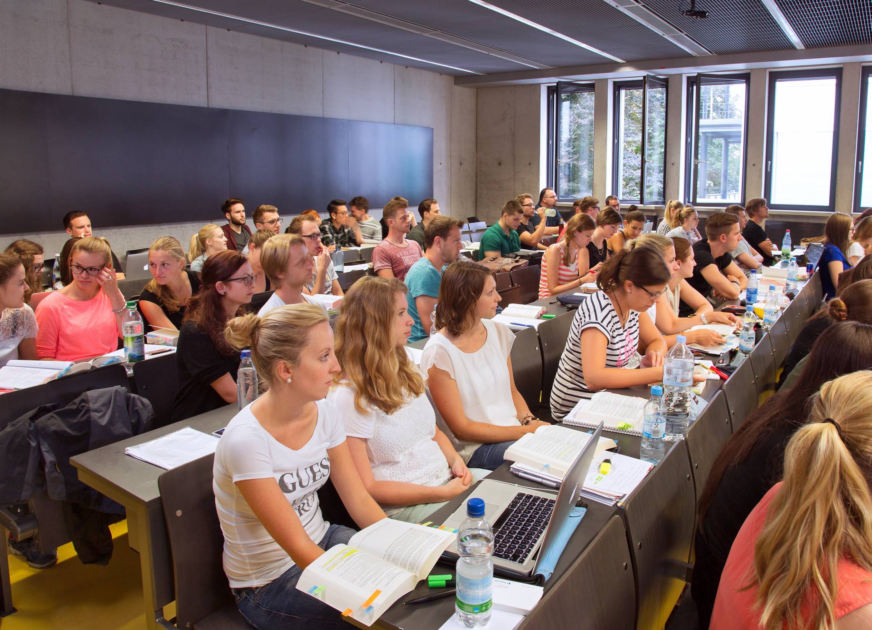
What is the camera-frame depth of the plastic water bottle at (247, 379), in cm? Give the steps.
Opposite edges: (244, 349), (247, 405)
True size across the line of sight ≈ 22.5 cm
Apparent size = sqrt((247 - 244)^2 + (405 - 349)^2) = 56 px
Focal length ≈ 670 px
Depth = focal length * true size / apparent size = 670 * 22.5 / 56 = 269.2 cm
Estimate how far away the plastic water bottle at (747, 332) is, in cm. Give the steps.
Opposite edges: (748, 305), (746, 354)
True size across the line of sight ≈ 27.7 cm
Apparent size = sqrt((748 - 746)^2 + (354 - 305)^2) = 49 px
Depth = focal length * true size / apparent size = 670 * 27.7 / 49 = 378.8 cm
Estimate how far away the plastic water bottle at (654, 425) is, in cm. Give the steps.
Opposite edges: (656, 385), (652, 463)
True size across the line of sight ≈ 27.8 cm
Apparent size = sqrt((656 - 652)^2 + (463 - 385)^2) = 78 px
Depth = focal length * true size / apparent size = 670 * 27.8 / 78 = 238.8 cm
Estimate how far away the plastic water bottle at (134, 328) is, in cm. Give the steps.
Opposite edges: (130, 302), (136, 362)
True size across the line of sight ≈ 31.4 cm
Apparent size = sqrt((136 - 130)^2 + (362 - 302)^2) = 60 px
Depth = focal length * true size / apparent size = 670 * 31.4 / 60 = 350.6 cm
